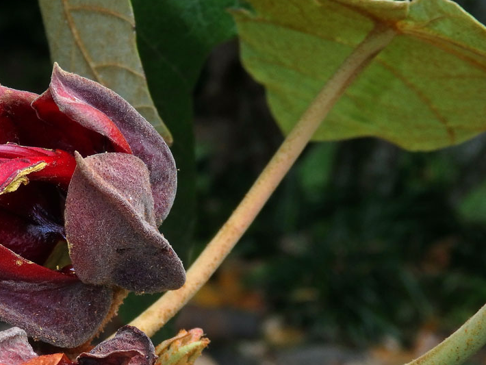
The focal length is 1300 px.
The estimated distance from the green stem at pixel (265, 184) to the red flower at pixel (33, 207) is eight centimetres.
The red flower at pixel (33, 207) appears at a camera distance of twenty-eight centimetres.
